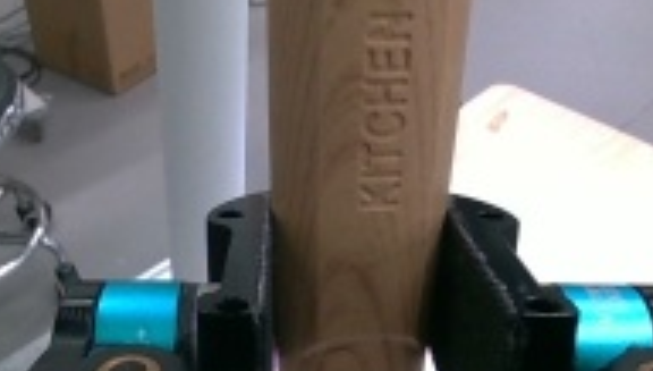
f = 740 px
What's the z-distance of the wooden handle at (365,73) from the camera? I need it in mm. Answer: 88 millimeters.
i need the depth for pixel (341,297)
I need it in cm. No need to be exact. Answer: 10 centimeters.
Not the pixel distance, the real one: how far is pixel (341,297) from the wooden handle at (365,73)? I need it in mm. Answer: 30 millimeters.
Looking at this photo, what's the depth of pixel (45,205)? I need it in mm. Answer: 1441 millimeters.
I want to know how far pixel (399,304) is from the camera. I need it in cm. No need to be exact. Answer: 10 centimeters.
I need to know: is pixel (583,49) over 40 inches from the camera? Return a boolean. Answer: True
